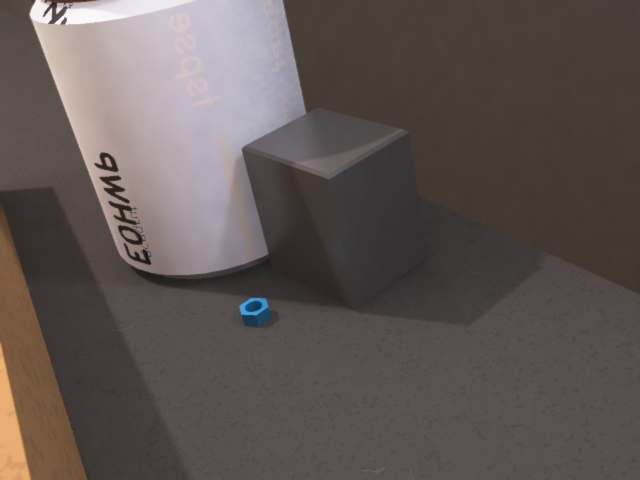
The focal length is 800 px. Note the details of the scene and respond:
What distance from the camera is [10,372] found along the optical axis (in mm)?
156

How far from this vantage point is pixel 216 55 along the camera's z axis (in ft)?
0.86

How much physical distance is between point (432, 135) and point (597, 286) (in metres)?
0.35

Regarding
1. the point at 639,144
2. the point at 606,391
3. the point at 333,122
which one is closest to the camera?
the point at 606,391

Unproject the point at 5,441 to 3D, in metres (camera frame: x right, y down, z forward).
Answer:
(-0.053, 0.034, 0.134)

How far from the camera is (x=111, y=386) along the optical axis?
26.2 centimetres

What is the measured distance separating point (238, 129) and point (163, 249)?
0.06 metres

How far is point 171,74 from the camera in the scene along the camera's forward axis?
260 mm

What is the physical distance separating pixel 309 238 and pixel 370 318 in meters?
0.03

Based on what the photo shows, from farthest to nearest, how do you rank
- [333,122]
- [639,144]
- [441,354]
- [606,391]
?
[639,144], [333,122], [441,354], [606,391]

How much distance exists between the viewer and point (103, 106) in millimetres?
270

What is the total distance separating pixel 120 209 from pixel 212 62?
0.228 feet

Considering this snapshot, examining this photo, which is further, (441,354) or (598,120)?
(598,120)

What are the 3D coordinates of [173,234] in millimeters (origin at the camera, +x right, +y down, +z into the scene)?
(-54, -2, 292)

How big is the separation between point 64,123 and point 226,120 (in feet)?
0.82

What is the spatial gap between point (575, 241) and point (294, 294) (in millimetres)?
291

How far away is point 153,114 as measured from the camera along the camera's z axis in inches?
10.50

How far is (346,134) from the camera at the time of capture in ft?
0.88

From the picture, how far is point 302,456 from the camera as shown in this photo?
0.724 feet

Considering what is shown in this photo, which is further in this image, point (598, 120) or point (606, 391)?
point (598, 120)

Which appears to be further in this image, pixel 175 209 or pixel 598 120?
pixel 598 120

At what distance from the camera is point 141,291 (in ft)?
1.01

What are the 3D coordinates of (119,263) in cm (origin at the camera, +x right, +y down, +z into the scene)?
(-8.3, 1.0, 33.1)
